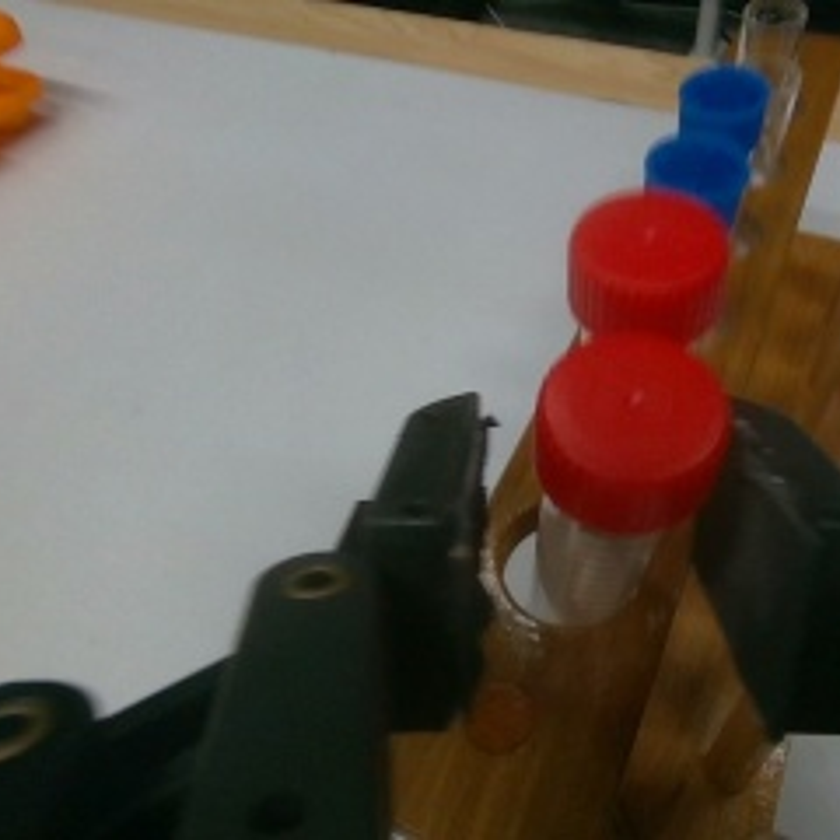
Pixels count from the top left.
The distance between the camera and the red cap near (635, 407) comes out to 67 mm.
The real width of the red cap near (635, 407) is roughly 16 mm.
